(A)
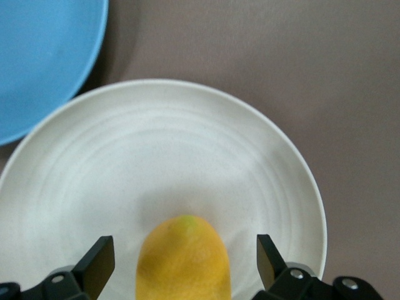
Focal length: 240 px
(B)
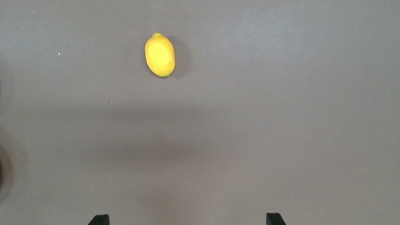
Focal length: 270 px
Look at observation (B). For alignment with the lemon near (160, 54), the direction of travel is left.
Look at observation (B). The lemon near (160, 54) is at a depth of 54.4 cm.
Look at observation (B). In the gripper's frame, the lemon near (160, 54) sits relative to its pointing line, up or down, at 15.2 cm up.
